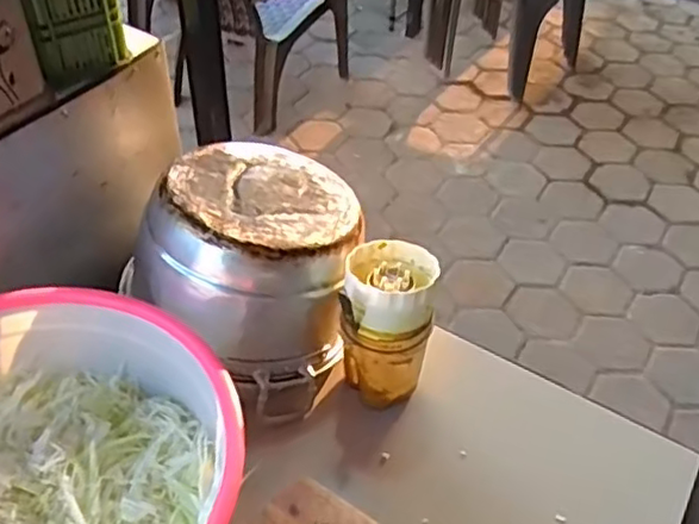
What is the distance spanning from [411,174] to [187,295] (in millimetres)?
1967

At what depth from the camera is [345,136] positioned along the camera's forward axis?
110.17 inches

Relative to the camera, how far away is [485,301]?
83.42 inches

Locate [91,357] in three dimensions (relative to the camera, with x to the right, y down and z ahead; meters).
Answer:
(-0.253, 0.094, 0.699)

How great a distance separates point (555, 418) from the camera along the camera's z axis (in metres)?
0.73

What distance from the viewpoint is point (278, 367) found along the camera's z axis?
0.70 meters

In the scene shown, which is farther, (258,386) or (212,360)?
(258,386)

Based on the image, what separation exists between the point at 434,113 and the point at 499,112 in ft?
0.86

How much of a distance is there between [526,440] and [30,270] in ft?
1.75

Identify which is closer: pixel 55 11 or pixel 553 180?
pixel 55 11

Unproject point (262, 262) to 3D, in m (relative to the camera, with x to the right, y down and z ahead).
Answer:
(-0.079, 0.001, 0.644)

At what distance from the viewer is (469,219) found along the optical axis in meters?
2.38

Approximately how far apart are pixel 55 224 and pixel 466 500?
492 millimetres

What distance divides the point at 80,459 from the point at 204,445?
0.340 ft

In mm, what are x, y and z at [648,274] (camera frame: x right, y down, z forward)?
(945, 40, 2253)

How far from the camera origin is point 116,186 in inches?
30.15

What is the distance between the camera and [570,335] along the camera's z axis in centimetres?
205.9

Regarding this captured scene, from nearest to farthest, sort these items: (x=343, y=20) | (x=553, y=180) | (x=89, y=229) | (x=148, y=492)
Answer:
(x=148, y=492)
(x=89, y=229)
(x=553, y=180)
(x=343, y=20)

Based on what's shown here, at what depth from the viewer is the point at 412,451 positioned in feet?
2.31

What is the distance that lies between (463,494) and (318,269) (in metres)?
0.25

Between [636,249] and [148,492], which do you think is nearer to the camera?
[148,492]

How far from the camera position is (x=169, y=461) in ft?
2.06

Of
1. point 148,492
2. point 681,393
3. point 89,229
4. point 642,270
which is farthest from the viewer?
point 642,270
